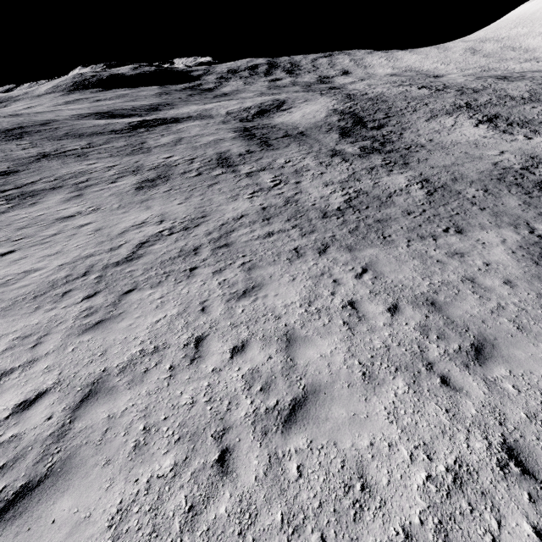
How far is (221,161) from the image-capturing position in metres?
27.1

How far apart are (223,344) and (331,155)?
26010mm

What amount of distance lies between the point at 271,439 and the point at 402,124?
156 ft

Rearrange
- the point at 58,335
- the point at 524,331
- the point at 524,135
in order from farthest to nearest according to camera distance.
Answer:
the point at 524,135 → the point at 58,335 → the point at 524,331

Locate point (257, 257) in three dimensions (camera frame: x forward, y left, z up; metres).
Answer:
(10.60, 0.55, 0.55)

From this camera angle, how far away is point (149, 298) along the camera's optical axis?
27.5ft

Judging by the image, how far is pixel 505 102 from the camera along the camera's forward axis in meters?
45.0

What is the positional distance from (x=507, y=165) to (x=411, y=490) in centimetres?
2954

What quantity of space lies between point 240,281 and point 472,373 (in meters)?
6.36

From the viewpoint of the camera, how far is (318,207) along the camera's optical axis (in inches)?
624

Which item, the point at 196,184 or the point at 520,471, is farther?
the point at 196,184

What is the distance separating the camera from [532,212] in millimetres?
14641

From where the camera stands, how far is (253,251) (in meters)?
11.1

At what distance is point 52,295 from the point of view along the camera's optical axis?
29.5 feet

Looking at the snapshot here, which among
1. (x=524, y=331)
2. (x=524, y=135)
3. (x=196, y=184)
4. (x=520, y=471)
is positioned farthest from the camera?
(x=524, y=135)

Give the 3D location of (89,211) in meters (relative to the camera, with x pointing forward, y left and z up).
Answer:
(17.36, 11.64, 3.82)

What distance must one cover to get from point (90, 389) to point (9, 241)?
1337 centimetres

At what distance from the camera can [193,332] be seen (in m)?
6.75

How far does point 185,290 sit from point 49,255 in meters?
7.97

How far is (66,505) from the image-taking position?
3633 millimetres

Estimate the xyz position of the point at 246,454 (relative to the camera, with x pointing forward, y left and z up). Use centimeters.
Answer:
(406, 37, -275)

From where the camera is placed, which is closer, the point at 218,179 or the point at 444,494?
the point at 444,494

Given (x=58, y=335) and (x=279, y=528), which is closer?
(x=279, y=528)
